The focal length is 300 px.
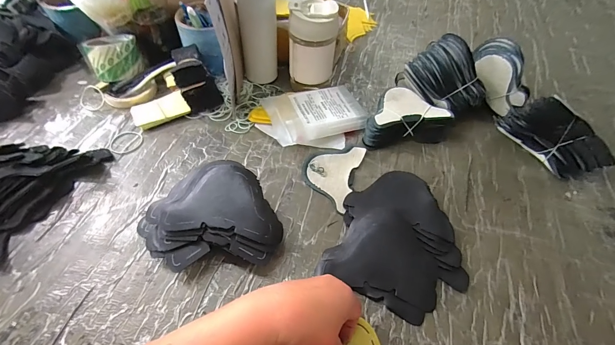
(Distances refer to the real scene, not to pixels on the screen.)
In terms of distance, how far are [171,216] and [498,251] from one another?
42.5 cm

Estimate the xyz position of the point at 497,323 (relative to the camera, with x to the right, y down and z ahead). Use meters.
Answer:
(0.221, 0.176, 0.354)

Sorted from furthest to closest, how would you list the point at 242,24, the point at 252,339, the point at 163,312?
the point at 242,24 → the point at 163,312 → the point at 252,339

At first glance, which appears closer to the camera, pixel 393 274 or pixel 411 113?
pixel 393 274

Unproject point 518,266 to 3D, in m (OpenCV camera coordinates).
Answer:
(0.276, 0.123, 0.397)

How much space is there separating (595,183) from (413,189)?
0.307 meters

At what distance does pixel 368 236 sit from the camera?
0.393 metres

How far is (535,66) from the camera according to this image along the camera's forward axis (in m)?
0.653

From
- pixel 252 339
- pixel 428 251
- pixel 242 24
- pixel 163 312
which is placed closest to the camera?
pixel 252 339

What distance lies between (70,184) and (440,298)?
52.7 cm

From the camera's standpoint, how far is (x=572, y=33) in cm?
72.2

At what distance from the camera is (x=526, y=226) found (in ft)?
1.410

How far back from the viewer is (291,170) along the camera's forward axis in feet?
1.579

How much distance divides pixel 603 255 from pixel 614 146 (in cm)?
23.6

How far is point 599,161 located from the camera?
45.5cm

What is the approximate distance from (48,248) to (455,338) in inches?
20.02

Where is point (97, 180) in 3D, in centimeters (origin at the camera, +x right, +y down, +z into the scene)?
(-31.2, 1.2, 45.0)

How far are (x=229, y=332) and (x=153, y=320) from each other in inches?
6.09

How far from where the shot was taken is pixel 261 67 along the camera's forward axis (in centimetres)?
57.3

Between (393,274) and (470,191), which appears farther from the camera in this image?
(470,191)

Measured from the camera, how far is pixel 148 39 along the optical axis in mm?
572

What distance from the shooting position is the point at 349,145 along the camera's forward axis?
1.695 ft
